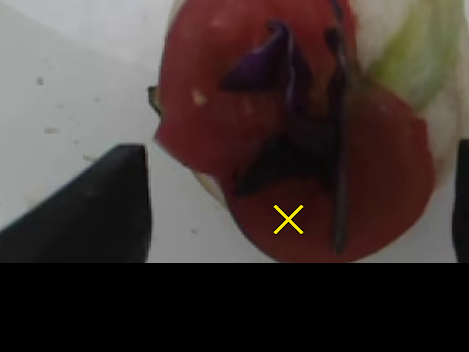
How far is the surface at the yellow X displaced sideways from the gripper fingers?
For the surface at the yellow X: 4mm to the left.
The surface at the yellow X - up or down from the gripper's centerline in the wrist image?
Direction: down.
